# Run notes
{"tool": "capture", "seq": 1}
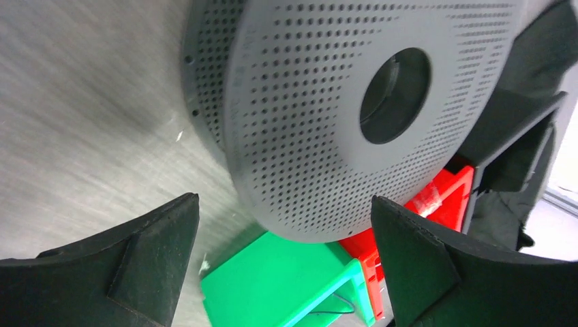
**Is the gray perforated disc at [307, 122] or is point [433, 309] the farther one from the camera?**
the gray perforated disc at [307, 122]

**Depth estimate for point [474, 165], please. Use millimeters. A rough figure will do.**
~239 mm

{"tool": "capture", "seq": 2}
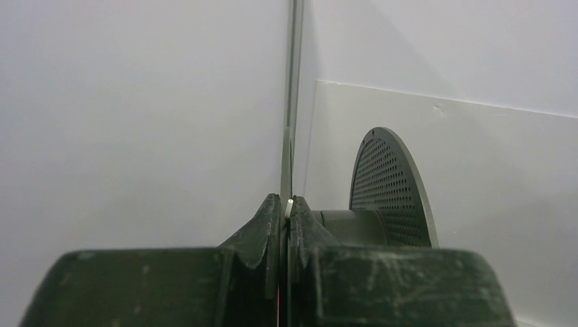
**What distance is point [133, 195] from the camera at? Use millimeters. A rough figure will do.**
~380 mm

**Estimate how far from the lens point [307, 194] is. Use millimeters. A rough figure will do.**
~909 mm

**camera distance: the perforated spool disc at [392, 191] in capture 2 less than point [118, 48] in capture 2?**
yes

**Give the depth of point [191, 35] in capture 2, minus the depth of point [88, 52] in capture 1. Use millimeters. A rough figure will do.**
294 mm

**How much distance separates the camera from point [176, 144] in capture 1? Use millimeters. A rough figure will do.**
~176 mm

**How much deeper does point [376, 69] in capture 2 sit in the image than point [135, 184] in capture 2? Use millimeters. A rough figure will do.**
~318 mm

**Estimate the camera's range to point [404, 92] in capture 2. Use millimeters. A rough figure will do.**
~695 mm

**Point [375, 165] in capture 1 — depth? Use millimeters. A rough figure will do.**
~178 mm

